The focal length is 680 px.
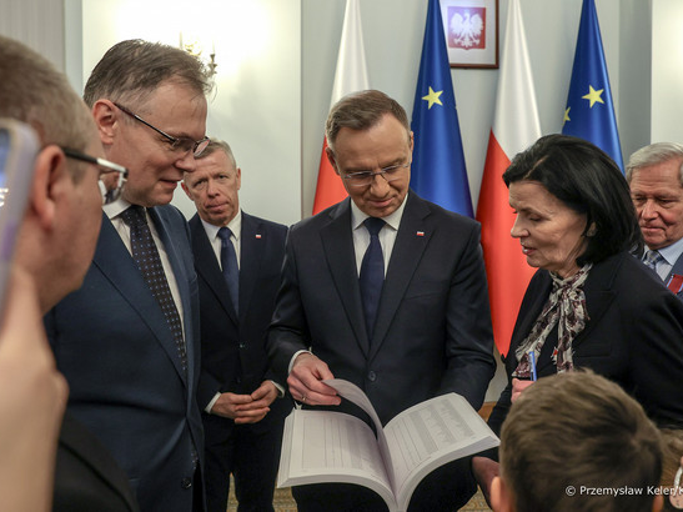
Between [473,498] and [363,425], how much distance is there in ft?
9.39

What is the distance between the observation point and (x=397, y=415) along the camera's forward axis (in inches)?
77.5

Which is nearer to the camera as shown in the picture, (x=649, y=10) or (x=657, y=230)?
(x=657, y=230)

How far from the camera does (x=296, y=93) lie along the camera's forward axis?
4.89 m

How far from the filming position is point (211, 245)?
347cm

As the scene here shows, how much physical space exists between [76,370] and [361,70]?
154 inches

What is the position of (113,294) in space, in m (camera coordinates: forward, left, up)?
(1.59, 0.54, -0.09)

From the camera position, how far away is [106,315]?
1572mm

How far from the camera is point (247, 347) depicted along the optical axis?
332 cm

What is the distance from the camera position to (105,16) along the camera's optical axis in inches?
183

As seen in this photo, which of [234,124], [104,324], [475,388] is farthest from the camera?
[234,124]

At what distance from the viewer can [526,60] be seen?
5.16m

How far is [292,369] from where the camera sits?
6.79 feet

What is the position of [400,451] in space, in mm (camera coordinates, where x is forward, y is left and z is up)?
(1634, -141, -471)

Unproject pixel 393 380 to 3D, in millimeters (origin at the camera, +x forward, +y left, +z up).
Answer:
(2111, -163, -387)

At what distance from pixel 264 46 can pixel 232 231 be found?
6.05 ft

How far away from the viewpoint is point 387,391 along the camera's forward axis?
2.10 meters

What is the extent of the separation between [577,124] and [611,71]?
0.82m

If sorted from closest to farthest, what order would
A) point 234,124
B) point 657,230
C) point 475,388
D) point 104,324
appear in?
point 104,324, point 475,388, point 657,230, point 234,124

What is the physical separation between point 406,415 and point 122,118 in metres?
1.09

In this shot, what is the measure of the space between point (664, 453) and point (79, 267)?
1.00 m

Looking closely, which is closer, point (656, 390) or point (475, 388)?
point (656, 390)

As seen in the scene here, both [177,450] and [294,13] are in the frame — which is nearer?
[177,450]
